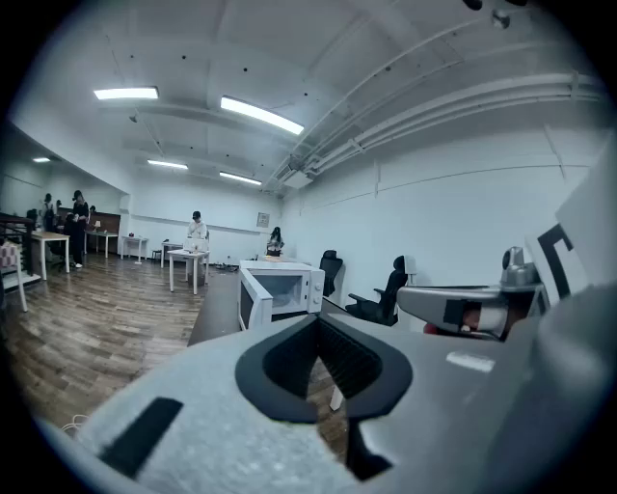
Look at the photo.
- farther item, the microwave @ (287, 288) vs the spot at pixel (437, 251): The spot at pixel (437, 251)
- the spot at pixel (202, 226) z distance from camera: 3.10 m
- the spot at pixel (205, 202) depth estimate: 4.20 m
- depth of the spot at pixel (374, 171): 2.24 m
